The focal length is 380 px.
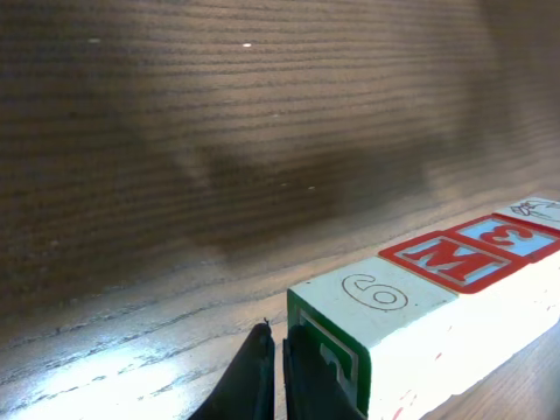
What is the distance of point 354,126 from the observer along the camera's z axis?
0.548 feet

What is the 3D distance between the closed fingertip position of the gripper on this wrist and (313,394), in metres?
0.04

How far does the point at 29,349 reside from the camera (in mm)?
104

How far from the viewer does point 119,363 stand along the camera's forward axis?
0.12 meters

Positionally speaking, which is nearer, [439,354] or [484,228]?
[439,354]

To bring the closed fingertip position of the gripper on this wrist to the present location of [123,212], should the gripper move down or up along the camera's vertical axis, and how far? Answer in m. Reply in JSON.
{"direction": "up", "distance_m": 0.033}

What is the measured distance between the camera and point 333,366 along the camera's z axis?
0.08 m

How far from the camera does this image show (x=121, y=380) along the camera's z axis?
118mm

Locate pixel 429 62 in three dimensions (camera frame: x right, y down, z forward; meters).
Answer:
(0.077, -0.076, 0.194)

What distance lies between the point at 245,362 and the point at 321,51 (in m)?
0.13

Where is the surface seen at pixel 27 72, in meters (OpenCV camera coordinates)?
(-0.067, -0.037, 0.100)

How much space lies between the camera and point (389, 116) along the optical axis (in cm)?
17.9

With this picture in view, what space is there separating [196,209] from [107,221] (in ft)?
0.09

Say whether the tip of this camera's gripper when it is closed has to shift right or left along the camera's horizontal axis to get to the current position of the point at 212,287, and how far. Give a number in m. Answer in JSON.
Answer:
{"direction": "left", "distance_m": 0.023}

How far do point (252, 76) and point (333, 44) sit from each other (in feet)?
0.14

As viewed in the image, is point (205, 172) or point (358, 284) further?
point (205, 172)

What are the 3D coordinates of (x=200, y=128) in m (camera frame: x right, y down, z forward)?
(-0.027, -0.027, 0.128)

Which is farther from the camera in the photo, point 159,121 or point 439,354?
point 159,121

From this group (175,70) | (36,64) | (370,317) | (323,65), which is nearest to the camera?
(370,317)

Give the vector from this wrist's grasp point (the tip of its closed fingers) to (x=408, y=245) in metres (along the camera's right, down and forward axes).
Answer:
(0.039, -0.023, 0.017)

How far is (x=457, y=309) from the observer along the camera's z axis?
8.7cm

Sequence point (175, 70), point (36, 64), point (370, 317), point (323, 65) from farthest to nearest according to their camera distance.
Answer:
point (323, 65) → point (175, 70) → point (36, 64) → point (370, 317)

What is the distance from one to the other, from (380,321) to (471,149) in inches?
6.96

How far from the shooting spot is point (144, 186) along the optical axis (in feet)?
0.39

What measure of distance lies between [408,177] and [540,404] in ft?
0.78

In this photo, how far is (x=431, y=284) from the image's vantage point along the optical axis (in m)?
0.09

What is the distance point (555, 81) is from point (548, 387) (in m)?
0.24
